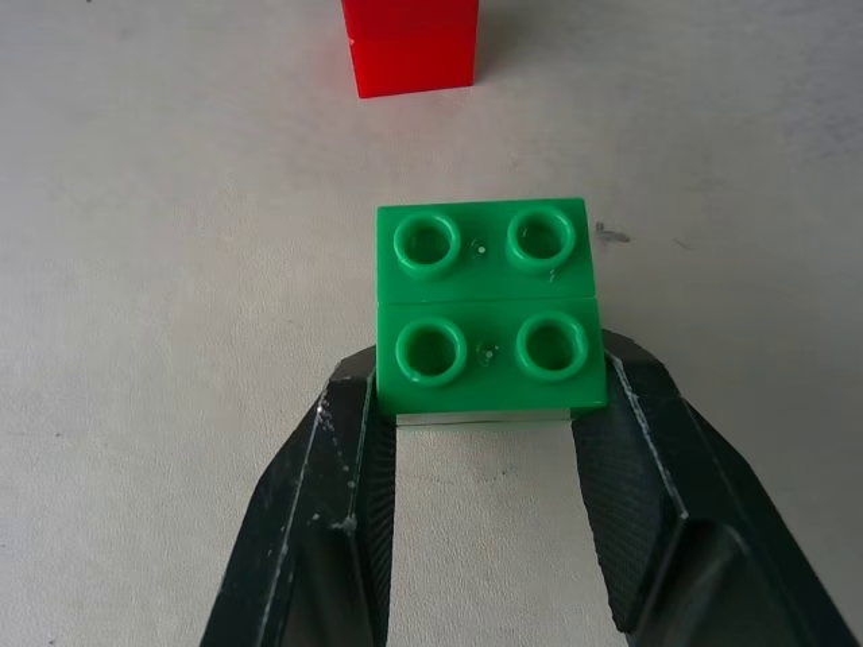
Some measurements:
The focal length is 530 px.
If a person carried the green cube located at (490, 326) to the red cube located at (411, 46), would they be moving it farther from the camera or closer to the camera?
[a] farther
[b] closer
[a]
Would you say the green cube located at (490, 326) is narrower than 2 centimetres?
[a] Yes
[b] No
[b]
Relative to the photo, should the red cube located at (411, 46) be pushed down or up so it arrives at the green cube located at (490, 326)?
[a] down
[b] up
[a]
